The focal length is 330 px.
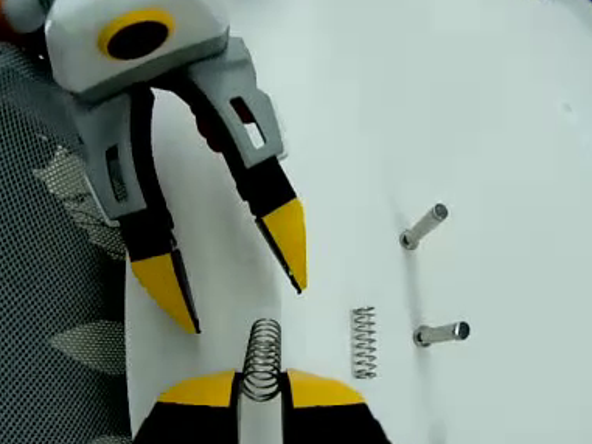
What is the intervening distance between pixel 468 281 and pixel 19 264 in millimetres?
352

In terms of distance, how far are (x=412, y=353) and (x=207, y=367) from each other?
0.15 metres

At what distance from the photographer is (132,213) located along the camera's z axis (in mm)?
138

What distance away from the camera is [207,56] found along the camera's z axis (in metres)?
0.13

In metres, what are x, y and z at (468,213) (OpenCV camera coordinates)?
(0.158, -0.007, 0.271)

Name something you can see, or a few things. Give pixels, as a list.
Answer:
- held spring (260, 357)
- mesh chair (24, 301)

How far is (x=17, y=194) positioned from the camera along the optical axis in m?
0.18

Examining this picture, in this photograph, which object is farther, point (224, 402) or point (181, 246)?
point (181, 246)

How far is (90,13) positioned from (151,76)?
0.06 metres

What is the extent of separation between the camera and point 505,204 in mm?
279

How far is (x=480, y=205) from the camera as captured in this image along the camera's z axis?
27.5cm

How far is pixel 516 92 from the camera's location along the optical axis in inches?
13.85

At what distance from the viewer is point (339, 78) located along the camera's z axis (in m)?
0.32

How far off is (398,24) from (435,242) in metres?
0.31

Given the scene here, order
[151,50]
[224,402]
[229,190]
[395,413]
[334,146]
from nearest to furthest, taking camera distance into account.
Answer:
[224,402] → [151,50] → [395,413] → [229,190] → [334,146]

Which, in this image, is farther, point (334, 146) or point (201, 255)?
point (334, 146)

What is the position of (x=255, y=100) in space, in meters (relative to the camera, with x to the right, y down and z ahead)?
(-0.018, -0.057, 0.145)

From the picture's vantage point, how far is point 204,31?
109 mm
